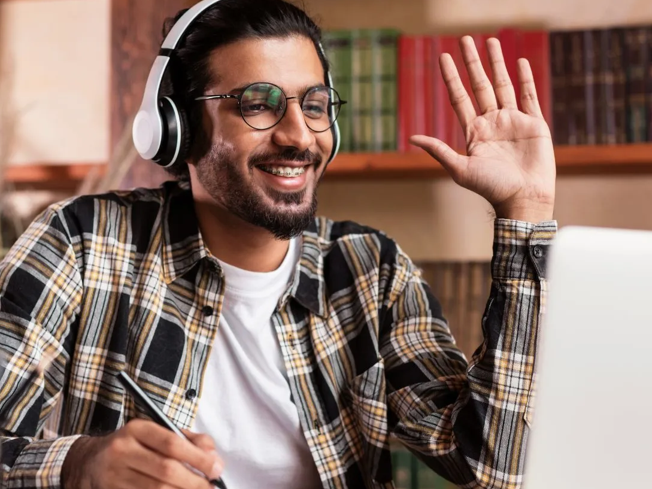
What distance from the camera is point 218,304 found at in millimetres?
1525

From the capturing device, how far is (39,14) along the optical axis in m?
2.74

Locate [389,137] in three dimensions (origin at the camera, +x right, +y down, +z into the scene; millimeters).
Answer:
(149, -252, 2348)

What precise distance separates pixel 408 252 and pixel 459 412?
4.01ft

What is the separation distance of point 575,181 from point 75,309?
147 cm

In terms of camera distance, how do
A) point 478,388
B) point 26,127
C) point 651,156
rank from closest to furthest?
point 478,388 → point 651,156 → point 26,127

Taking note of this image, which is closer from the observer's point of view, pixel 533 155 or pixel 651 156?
pixel 533 155

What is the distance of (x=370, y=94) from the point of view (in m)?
2.35

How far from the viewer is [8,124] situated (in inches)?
106

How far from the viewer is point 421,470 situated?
7.51ft

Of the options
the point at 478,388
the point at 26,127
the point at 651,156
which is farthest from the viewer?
the point at 26,127

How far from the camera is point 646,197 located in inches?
97.3

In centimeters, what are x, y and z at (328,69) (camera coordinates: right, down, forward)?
(0, -30, 171)

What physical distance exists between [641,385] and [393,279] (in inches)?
35.7

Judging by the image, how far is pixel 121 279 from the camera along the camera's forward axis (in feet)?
4.93

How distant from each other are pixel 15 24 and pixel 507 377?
1.96 metres

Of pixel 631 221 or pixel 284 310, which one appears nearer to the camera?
pixel 284 310

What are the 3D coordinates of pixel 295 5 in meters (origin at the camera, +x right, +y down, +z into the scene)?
(-0.05, -0.43, 1.78)

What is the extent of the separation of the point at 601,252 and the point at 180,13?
1.16 m

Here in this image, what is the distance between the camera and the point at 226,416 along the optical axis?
58.6 inches

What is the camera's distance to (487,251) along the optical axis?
2534 mm

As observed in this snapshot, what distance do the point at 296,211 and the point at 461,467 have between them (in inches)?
18.5

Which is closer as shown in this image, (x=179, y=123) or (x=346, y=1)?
(x=179, y=123)
